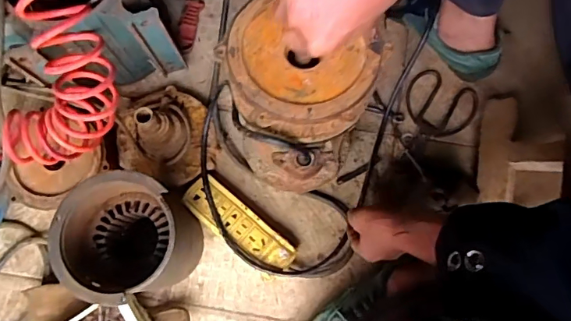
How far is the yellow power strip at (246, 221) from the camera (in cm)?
71.6
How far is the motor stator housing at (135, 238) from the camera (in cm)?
62.4
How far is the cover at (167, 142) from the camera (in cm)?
69.6
